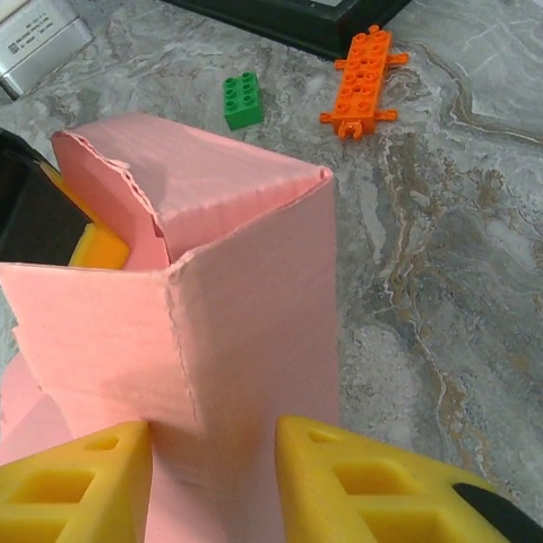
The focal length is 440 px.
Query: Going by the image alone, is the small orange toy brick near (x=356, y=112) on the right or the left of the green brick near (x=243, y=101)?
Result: right
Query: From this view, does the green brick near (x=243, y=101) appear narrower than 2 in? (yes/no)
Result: yes
